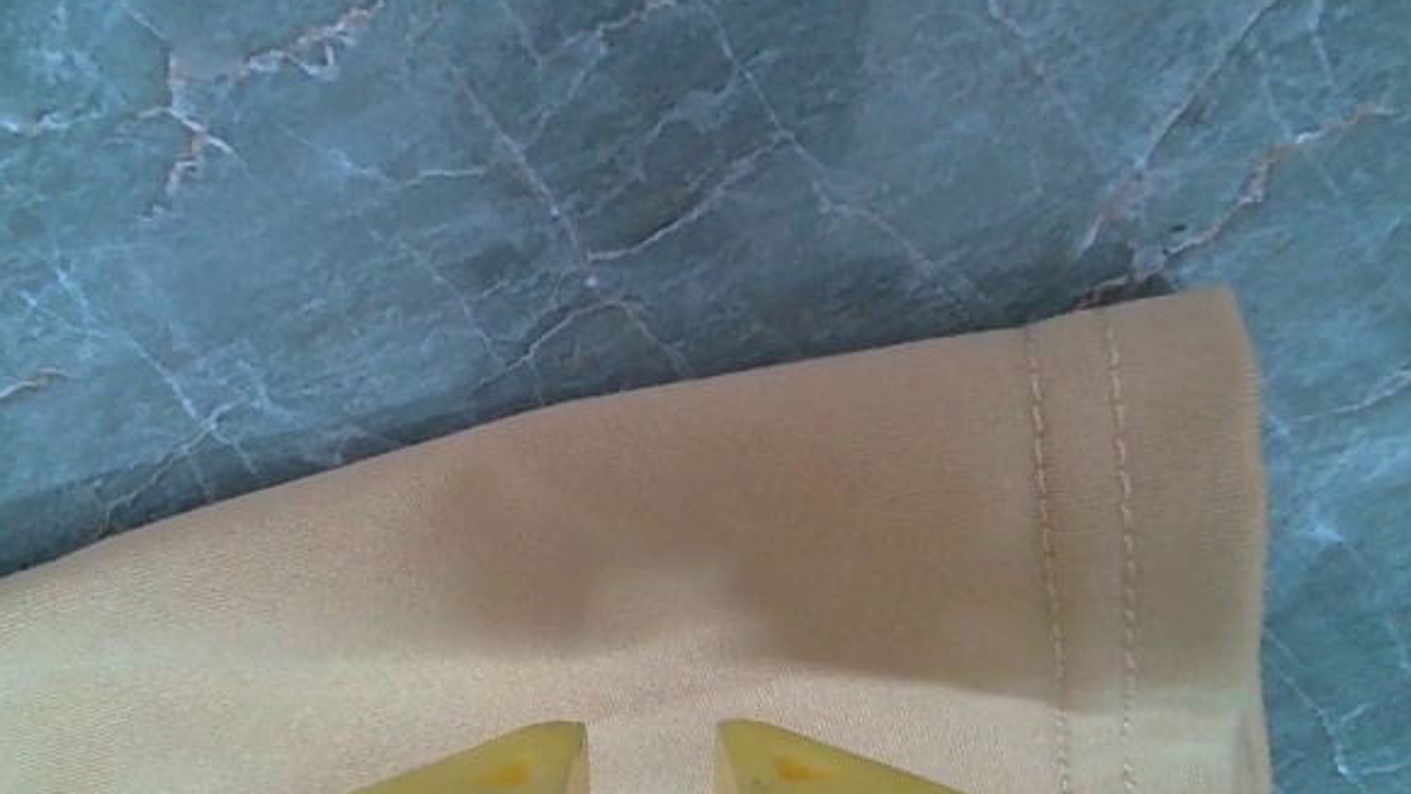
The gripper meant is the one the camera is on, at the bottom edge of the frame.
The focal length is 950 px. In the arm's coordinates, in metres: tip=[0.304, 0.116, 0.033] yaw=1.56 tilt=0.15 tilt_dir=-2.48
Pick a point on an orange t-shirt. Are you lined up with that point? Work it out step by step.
Orange t-shirt: at (348, 586)
Going straight down, the gripper lands at: (662, 686)
Error right in the image ≈ -0.034 m
Error up in the image ≈ 0.013 m
Image right, in the arm's axes = (cos(yaw), sin(yaw)) = (cos(1.56), sin(1.56)) = (0.011, 1.000)
Image up, in the arm's axes = (-sin(yaw), cos(yaw)) = (-1.000, 0.011)
Move = error right × image right + error up × image up = -0.034 × (0.011, 1.000) + 0.013 × (-1.000, 0.011) = (-0.013, -0.034) m
Target = tip + move = (0.304, 0.116) + (-0.013, -0.034) = (0.291, 0.082) m
Length of the move = √((-0.013)² + (-0.034)²) = 0.036 m
Lined up (within 0.02 m)? 0.036 ≥ 0.02, so no
